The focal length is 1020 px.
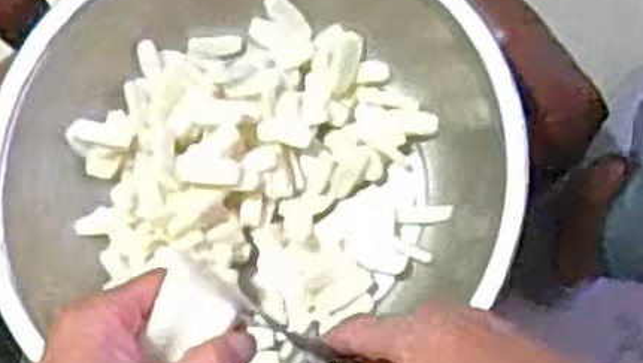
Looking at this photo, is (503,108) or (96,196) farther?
(96,196)

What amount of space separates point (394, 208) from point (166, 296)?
244mm

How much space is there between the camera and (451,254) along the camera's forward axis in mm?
668

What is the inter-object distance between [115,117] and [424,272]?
9.45 inches

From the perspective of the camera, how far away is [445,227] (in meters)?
0.683

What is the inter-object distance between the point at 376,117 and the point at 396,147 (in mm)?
26

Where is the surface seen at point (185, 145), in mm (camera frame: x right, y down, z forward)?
(-90, -24, 696)

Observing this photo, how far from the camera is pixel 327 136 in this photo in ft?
2.344

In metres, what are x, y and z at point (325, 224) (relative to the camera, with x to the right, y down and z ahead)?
(0.003, 0.030, 0.703)

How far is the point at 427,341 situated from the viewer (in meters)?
0.462

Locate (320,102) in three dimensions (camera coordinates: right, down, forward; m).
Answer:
(-0.001, -0.055, 0.709)

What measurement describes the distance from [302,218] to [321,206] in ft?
0.056

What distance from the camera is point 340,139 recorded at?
712 mm

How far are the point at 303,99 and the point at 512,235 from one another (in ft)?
0.607

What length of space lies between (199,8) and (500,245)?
0.941ft

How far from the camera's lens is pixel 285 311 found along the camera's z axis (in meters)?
0.703

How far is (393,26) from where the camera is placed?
699 millimetres

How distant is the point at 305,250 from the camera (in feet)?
2.256

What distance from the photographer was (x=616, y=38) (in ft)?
3.367

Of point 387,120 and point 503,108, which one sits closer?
point 503,108
